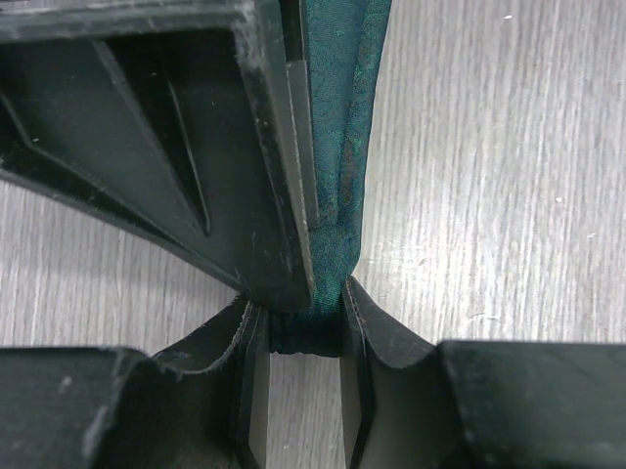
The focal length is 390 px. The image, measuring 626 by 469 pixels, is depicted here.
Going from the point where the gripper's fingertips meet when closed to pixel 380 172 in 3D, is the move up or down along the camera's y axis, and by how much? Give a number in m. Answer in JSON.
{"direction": "up", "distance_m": 0.044}

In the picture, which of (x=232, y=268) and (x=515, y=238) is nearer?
(x=232, y=268)

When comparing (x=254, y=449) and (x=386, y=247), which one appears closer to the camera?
(x=254, y=449)

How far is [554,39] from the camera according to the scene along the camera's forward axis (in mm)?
153

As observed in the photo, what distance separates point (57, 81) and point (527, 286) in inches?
6.31

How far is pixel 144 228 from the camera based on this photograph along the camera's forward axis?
3.44 inches

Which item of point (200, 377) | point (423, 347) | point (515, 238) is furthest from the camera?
point (515, 238)

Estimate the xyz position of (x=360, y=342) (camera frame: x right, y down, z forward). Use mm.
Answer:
(10, 23, 83)

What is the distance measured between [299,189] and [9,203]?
15.1cm

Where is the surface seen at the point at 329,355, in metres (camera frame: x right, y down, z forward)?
(0.005, 0.042, 0.137)

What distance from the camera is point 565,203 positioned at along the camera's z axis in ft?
0.493

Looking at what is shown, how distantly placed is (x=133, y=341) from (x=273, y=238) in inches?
4.10

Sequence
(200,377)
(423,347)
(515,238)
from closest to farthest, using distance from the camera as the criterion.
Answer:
(200,377) → (423,347) → (515,238)

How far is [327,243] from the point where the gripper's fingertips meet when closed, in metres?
0.020

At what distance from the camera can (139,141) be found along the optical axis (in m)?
0.071

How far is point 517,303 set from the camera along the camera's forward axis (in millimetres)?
150

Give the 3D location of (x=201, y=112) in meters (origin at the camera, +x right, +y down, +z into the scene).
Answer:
(-0.020, -0.022, 0.067)

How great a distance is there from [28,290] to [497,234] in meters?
0.194

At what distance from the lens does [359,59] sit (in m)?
0.152

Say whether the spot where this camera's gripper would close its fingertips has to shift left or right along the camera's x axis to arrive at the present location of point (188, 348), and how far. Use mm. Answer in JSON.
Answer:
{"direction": "left", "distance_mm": 22}

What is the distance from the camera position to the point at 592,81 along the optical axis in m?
0.152

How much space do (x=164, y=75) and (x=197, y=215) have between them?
31 mm

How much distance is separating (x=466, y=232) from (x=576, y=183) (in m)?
0.048

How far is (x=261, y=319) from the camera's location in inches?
3.92

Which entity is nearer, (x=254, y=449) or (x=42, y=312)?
(x=254, y=449)

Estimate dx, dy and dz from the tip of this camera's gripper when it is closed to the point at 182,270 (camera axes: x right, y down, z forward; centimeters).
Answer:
(-5.1, -0.4, 0.8)

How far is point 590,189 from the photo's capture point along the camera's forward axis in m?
0.150
